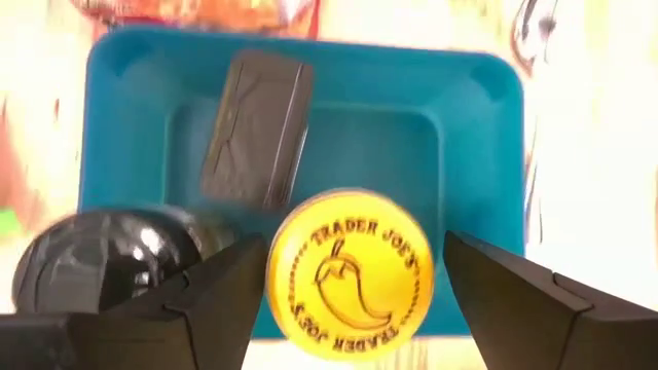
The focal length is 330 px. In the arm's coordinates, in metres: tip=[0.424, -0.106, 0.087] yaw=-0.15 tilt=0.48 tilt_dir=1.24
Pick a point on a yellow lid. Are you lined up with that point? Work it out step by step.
Yellow lid: at (351, 267)
Going straight down, the gripper lands at: (362, 246)
Offset right in the picture ~ -0.005 m
Offset up in the picture ~ -0.005 m
Picture right, in the arm's axes = (cos(yaw), sin(yaw)) = (cos(-0.15), sin(-0.15)) = (0.989, -0.149)
Picture up, in the arm's axes = (-sin(yaw), cos(yaw)) = (0.149, 0.989)
Move = offset right * picture right + offset up * picture up = -0.005 * (0.989, -0.149) + (-0.005) * (0.149, 0.989) = (-0.006, -0.004) m
New position = tip + move = (0.424, -0.106) + (-0.006, -0.004) = (0.418, -0.110) m
Length of the move = sqrt((-0.006)**2 + (-0.004)**2) = 0.007 m
Lined up (within 0.02 m)? 0.007 < 0.02, so yes
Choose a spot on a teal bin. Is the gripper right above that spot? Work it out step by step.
Teal bin: at (414, 137)
Going straight down, the gripper lands at: (362, 246)
Offset right in the picture ~ 0.052 m
Offset up in the picture ~ 0.063 m
Picture right, in the arm's axes = (cos(yaw), sin(yaw)) = (cos(-0.15), sin(-0.15)) = (0.989, -0.149)
Picture up, in the arm's axes = (-sin(yaw), cos(yaw)) = (0.149, 0.989)
Move = offset right * picture right + offset up * picture up = 0.052 * (0.989, -0.149) + 0.063 * (0.149, 0.989) = (0.061, 0.055) m
New position = tip + move = (0.424, -0.106) + (0.061, 0.055) = (0.485, -0.051) m
Length of the move = sqrt(0.061**2 + 0.055**2) = 0.082 m
Lined up (within 0.02 m)? 0.082 >= 0.02, so no
